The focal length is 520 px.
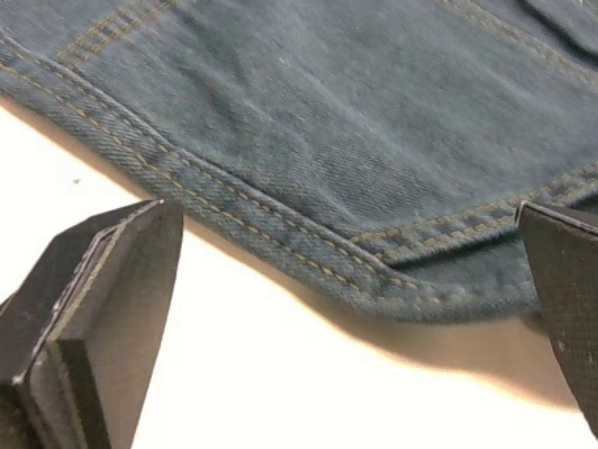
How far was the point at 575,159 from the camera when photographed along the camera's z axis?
156 mm

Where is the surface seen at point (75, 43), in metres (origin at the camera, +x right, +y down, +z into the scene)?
(-0.067, -0.054, 0.155)

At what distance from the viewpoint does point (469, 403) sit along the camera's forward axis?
0.127 m

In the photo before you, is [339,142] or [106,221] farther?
[339,142]

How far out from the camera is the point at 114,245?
72mm

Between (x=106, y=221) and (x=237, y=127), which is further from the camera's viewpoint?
(x=237, y=127)

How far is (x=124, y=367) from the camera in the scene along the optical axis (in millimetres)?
72

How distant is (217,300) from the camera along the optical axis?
12.9 centimetres

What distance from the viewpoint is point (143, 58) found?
15.8 centimetres

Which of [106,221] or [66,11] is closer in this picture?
[106,221]

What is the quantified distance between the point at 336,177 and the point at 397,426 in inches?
2.59

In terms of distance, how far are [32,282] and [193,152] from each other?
0.081 m

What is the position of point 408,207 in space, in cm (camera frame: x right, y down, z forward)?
(3.1, -0.5, 14.3)

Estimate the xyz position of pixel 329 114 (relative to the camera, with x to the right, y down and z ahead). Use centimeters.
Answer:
(0.9, -3.4, 15.6)

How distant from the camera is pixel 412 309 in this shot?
0.129 meters

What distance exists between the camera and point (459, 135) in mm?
166

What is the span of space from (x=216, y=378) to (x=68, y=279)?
0.062 meters

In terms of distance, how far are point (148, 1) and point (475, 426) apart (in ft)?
0.536

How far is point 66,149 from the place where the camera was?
0.142 meters

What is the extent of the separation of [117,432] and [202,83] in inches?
4.34
